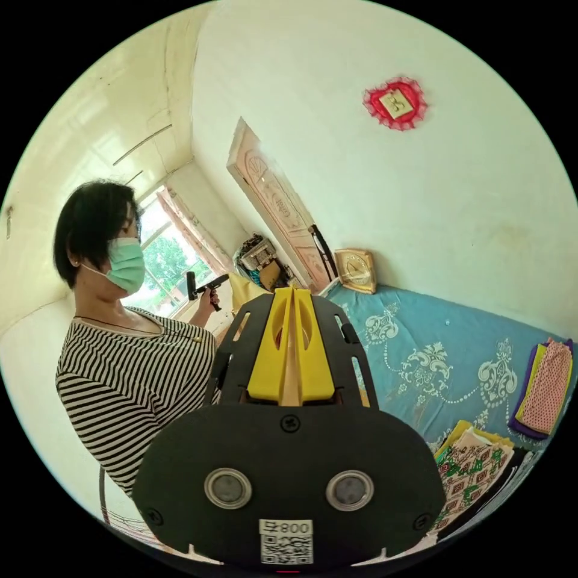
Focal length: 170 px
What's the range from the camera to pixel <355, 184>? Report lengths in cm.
That's 88.6 cm.

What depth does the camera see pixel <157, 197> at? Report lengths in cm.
Pixel <157, 197> sits about 256.5 cm away.

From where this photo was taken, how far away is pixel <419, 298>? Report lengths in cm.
Close to 100.2 cm.

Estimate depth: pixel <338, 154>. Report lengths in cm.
Close to 79.9 cm.

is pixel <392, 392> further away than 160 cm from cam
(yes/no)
No.

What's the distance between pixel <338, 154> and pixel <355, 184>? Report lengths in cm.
roughly 22.2 cm

